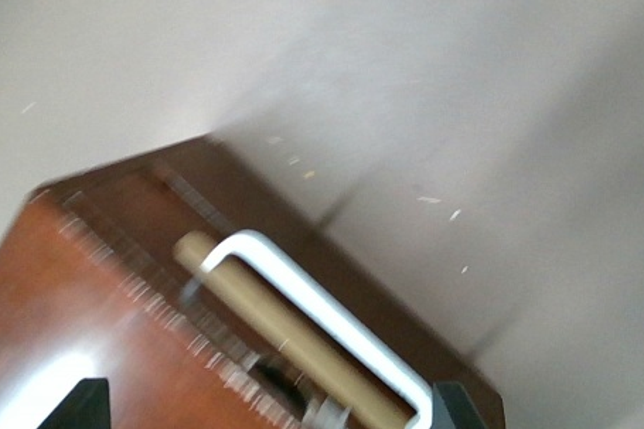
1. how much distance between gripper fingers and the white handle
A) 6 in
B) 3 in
A
